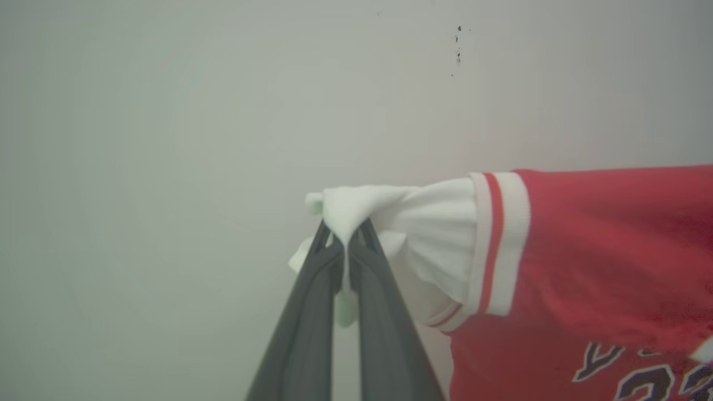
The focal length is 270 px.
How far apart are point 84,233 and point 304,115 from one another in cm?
34.3

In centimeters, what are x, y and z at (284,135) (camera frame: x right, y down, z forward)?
(-8.0, -6.5, 31.8)

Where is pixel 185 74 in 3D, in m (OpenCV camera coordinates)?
(-0.190, -0.134, 0.305)

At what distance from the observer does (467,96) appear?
303mm

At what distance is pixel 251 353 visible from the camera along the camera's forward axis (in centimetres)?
39.2

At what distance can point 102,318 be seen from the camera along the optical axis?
387mm

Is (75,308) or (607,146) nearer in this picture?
(607,146)

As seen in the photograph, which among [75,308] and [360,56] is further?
[75,308]

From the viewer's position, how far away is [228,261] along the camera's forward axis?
0.357 m

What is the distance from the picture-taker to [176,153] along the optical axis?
32.5 cm

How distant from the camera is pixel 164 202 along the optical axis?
34.1 cm

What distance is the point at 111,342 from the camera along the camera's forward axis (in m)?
0.398

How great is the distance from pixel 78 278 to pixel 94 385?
210mm

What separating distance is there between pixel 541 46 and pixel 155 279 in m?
0.580

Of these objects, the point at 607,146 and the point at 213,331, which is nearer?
the point at 607,146

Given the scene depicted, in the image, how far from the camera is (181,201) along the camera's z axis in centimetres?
34.0

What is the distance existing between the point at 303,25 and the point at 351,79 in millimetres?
80

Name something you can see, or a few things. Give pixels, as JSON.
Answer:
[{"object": "white sleeve", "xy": [429, 223]}]
